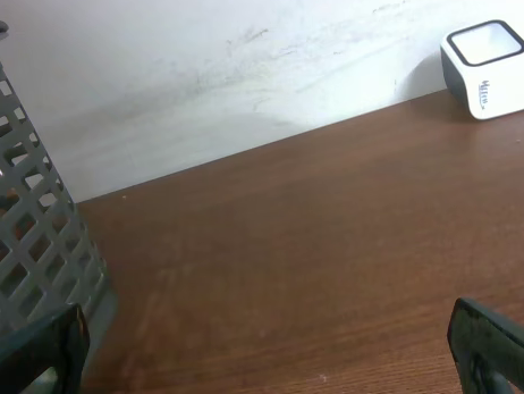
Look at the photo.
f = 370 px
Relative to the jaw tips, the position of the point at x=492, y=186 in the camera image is higher.
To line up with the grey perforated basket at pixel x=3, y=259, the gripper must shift left.
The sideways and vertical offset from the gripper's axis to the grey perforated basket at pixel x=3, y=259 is 19.1 centimeters left and 8.7 centimeters down.
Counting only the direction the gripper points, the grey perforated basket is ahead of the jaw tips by 14.1 centimeters.
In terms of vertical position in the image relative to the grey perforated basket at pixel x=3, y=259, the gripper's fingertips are further down.
